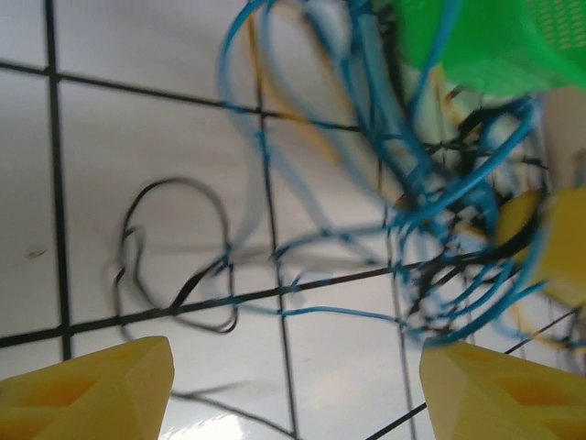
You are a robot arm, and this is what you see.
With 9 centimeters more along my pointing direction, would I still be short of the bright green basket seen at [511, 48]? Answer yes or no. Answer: Yes.
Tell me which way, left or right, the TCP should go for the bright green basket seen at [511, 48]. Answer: Right.
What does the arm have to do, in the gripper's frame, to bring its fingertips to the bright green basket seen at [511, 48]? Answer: 14.2 centimeters right, 7.0 centimeters up and 19.5 centimeters forward.
